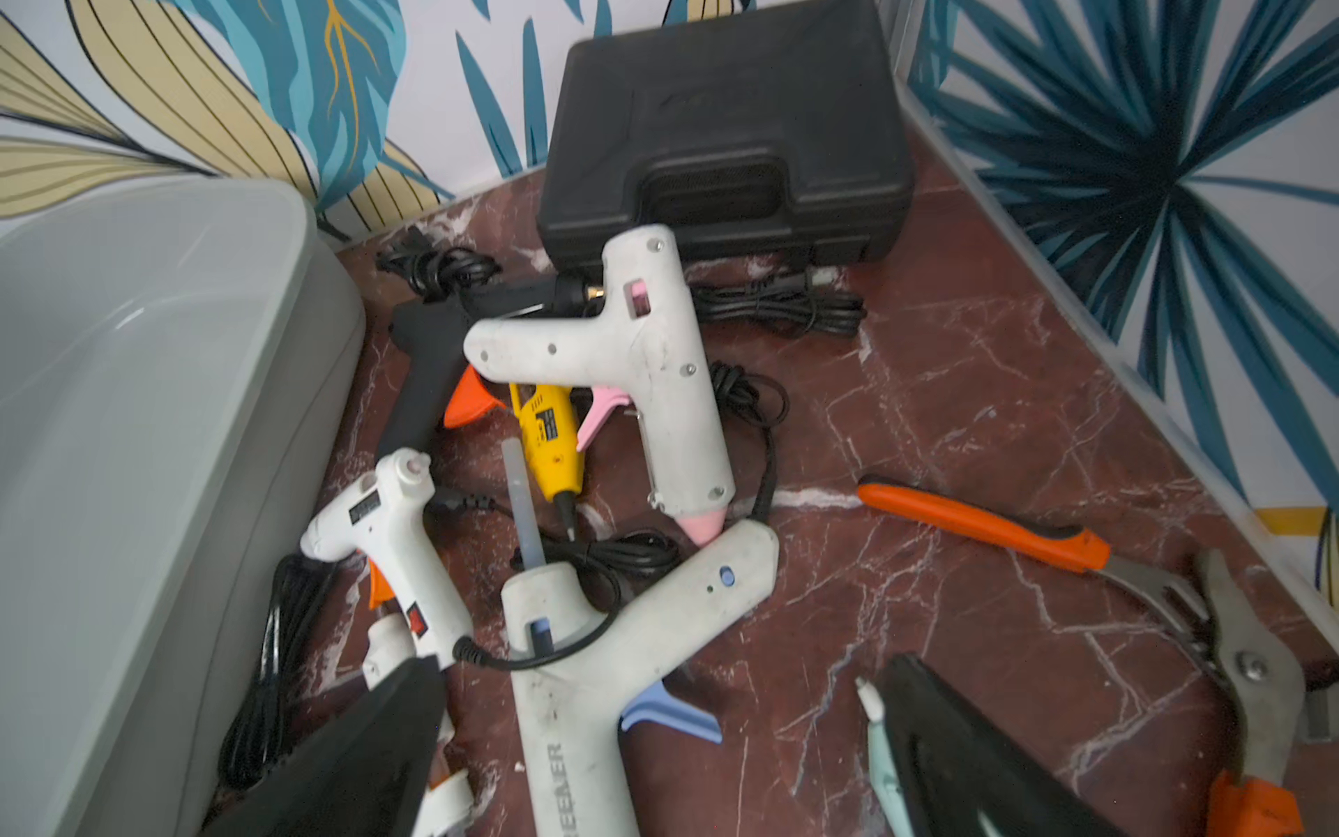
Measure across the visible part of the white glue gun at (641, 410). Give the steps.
True size ≈ 13.3 cm
Edge pixels: (584, 318), (718, 533)
Size in pixels = √((718 − 584)² + (533 − 318)²) = 253 px
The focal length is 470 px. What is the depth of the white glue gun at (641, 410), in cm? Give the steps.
Distance from the camera = focal length × true size / size in pixels = 470 × 13.3 / 253 = 24.7 cm
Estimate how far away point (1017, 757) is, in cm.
6.6
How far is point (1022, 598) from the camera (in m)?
0.233
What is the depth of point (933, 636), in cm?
23.4
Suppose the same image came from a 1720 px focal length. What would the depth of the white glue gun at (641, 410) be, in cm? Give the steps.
Distance from the camera = focal length × true size / size in pixels = 1720 × 13.3 / 253 = 90.4 cm
